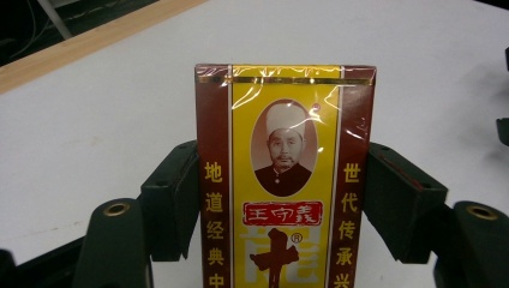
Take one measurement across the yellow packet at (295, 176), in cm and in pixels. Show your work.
Real span ≈ 5.5 cm
Edges: (201, 176), (364, 176)
Apparent span = 364 - 201 = 163 px
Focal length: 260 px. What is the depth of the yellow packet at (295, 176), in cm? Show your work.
Depth = focal length * real span / apparent span = 260 * 5.5 / 163 = 8.8 cm
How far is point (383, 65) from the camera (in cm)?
24.7
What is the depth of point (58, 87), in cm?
25.3
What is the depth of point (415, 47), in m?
0.260
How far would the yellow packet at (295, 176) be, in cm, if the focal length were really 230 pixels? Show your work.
Depth = focal length * real span / apparent span = 230 * 5.5 / 163 = 7.8 cm
